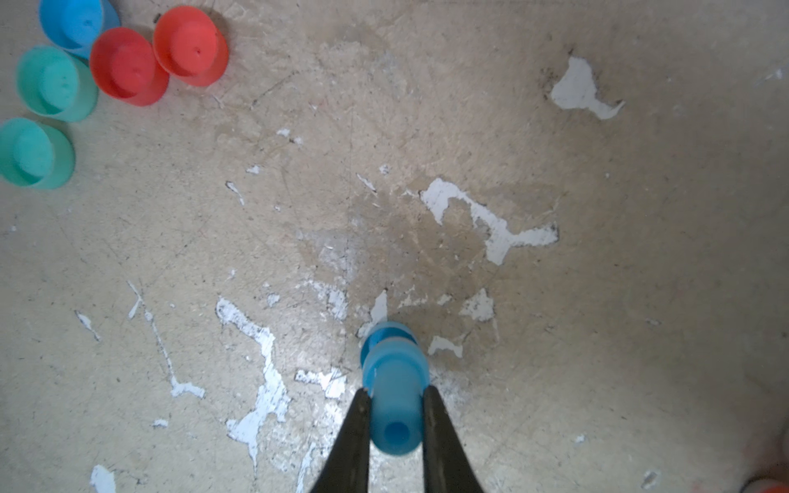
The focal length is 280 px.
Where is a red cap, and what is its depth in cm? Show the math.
Position in the image: (190, 45)
Edge pixels: (162, 66), (216, 28)
Size in the image = √((216 - 162)² + (66 - 28)²) = 66 px
Actual size ≈ 2.7 cm
Depth = focal length × actual size / size in the image = 280 × 2.7 / 66 = 11.5 cm
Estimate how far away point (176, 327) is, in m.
0.126
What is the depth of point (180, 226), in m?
0.123
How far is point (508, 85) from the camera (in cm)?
11.9
